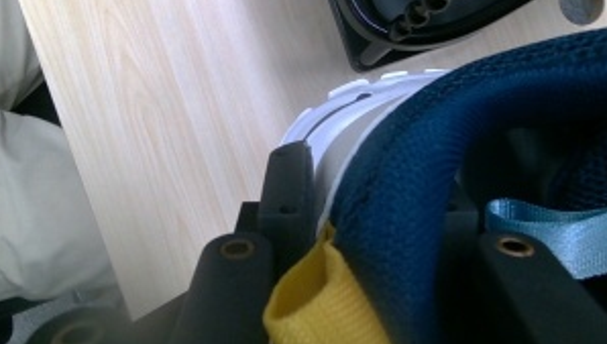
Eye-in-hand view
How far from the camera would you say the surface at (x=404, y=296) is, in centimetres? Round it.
7
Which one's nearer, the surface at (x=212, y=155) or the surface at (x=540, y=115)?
surface at (x=540, y=115)
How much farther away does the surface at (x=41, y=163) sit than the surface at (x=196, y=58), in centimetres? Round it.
7
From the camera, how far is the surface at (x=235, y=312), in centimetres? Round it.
6
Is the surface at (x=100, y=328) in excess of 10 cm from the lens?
no
